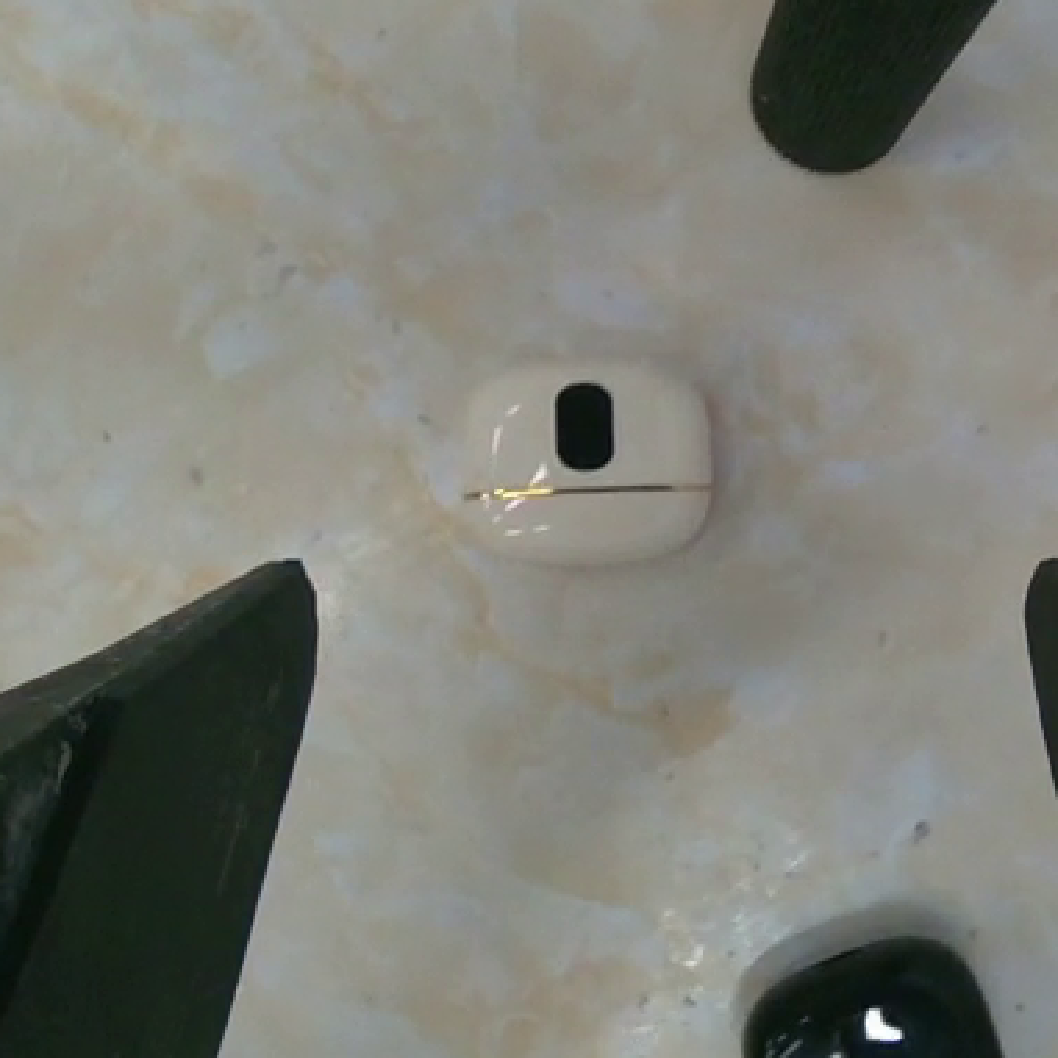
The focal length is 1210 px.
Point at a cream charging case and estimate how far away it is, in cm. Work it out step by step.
Location: (584, 431)
Opposite edges: (465, 465), (709, 465)
Size in the image = 709 - 465 = 244 px
True size ≈ 5.2 cm
Distance = focal length * true size / size in the image = 1210 * 5.2 / 244 = 25.8 cm
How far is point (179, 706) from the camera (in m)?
0.109
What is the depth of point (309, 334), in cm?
27.5
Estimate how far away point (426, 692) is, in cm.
26.8
